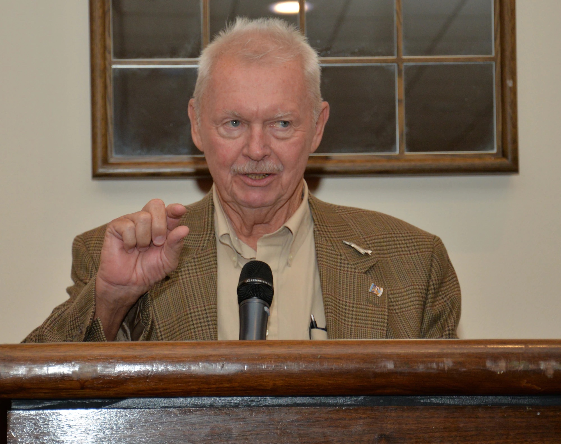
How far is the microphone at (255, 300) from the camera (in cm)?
265.3
